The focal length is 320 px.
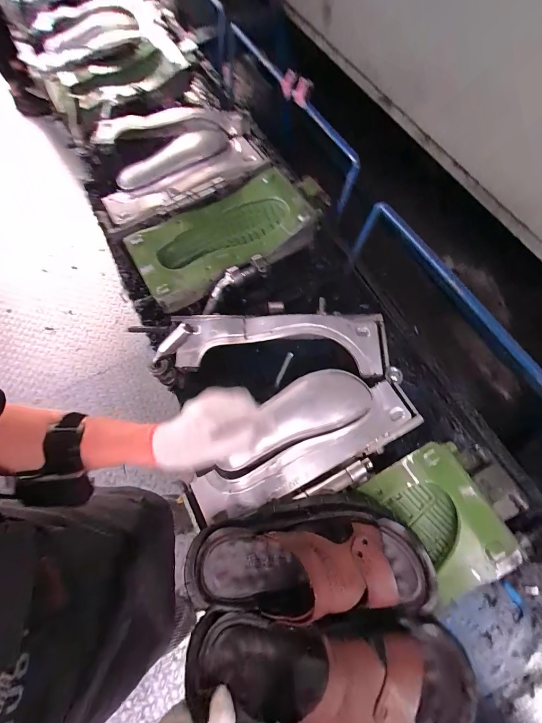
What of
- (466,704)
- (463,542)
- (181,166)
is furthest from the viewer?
(181,166)

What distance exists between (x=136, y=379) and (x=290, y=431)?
106.2cm

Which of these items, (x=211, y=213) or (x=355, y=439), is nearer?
(x=355, y=439)

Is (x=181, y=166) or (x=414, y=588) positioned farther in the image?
(x=181, y=166)

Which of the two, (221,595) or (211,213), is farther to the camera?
(211,213)

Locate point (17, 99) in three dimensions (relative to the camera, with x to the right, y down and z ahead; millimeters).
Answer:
(-1444, -1492, 1818)

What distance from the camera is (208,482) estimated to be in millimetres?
461

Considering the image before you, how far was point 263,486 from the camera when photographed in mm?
457

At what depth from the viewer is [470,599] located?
0.53m

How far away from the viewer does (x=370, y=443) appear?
1.523 ft

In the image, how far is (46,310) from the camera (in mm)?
1452

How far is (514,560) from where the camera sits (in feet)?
1.30

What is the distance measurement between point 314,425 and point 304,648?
255mm

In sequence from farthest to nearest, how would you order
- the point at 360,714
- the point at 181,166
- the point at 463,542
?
the point at 181,166 > the point at 463,542 > the point at 360,714

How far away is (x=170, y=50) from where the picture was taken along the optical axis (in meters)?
0.81

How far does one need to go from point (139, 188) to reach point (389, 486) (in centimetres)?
71.0

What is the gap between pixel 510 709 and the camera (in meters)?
0.48

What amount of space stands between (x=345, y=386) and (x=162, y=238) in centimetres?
44.4

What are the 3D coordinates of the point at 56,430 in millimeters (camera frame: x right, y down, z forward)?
(-241, 78, 359)

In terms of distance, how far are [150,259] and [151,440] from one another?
378 mm

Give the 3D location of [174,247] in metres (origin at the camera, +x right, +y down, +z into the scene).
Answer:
(-0.188, -0.220, 0.618)

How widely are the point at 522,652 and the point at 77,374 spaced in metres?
1.52

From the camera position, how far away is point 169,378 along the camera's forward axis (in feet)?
1.92
